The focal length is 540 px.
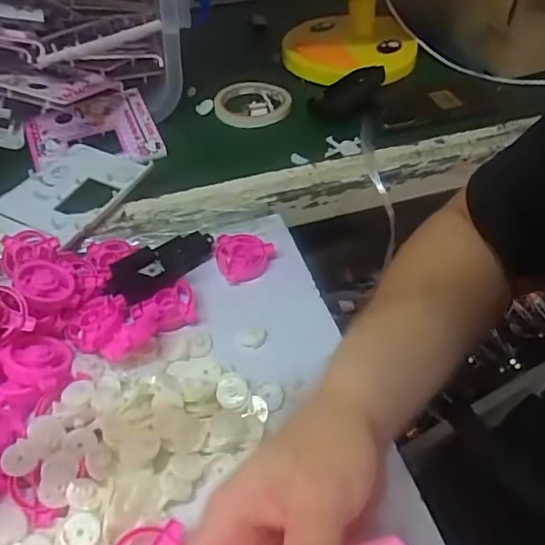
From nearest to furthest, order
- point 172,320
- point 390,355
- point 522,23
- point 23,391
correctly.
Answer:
point 390,355
point 23,391
point 172,320
point 522,23

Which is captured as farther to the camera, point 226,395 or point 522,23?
point 522,23

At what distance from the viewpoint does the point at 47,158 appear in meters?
0.61

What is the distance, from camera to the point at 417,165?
59.4 centimetres

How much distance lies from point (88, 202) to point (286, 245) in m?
0.21

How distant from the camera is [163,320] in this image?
0.46 metres

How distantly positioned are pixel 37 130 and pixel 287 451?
54.0 cm

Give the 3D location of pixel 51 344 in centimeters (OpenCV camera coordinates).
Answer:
(-17.6, 5.7, 43.4)

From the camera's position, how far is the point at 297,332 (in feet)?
1.50

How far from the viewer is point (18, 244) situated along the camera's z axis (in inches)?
19.59

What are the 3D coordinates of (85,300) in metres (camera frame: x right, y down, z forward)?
(-0.163, 0.025, 0.477)

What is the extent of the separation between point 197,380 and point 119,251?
0.534 feet

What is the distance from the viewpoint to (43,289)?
458mm

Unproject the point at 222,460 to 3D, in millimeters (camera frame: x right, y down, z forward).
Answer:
(-35, 130, 381)

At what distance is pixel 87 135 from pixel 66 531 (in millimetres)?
445

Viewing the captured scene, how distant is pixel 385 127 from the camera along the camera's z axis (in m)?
0.66

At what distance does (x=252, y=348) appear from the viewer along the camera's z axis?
1.478ft

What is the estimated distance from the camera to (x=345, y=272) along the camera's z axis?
808mm

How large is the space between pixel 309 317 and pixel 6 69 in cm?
45.4

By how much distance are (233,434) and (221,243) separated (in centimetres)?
19.1

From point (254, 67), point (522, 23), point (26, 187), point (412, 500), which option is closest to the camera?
point (412, 500)

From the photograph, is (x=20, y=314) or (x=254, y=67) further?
(x=254, y=67)

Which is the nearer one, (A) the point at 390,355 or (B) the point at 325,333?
(A) the point at 390,355
